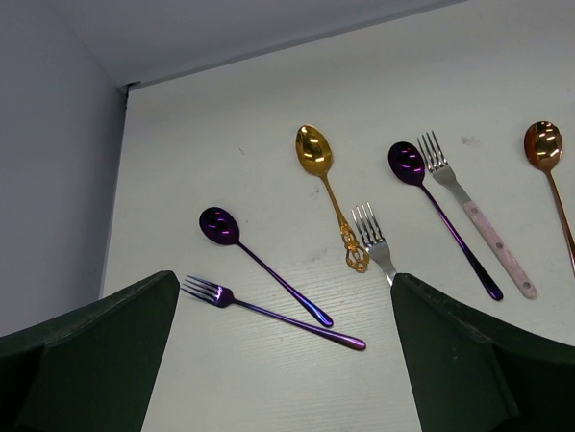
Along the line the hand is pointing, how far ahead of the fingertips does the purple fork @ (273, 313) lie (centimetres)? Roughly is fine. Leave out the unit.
11
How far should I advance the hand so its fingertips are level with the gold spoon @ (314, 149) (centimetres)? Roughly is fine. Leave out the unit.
30
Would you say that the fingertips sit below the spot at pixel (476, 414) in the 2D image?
no
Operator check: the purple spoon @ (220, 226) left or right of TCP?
left
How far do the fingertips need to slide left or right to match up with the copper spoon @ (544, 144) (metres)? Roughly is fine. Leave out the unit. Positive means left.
-0.27
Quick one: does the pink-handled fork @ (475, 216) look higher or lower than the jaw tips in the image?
higher
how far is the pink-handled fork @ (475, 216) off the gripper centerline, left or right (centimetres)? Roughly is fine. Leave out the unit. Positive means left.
-20
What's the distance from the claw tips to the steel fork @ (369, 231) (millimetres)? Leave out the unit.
291
